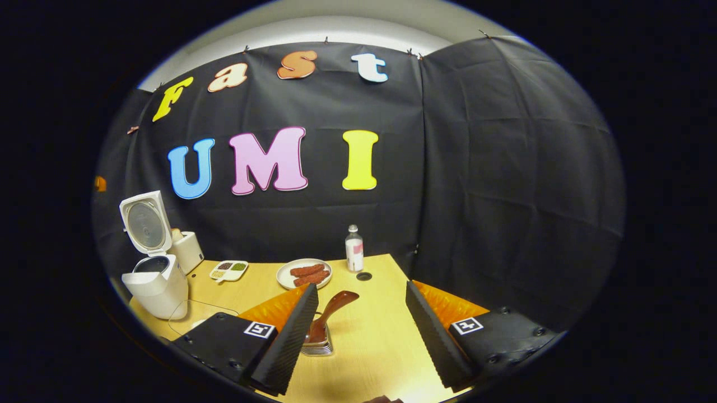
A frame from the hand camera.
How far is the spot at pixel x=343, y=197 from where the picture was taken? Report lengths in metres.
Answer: 0.787 m from the camera.
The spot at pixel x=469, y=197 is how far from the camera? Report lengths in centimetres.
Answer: 67.2 cm, roughly.
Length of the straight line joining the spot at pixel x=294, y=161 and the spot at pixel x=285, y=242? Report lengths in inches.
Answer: Somewhere around 16.1 in.
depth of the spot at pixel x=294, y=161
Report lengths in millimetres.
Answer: It's roughly 697 mm from the lens.
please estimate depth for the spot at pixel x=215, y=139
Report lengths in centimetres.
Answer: 55.5 cm from the camera.
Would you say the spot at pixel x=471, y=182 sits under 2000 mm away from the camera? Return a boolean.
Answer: True
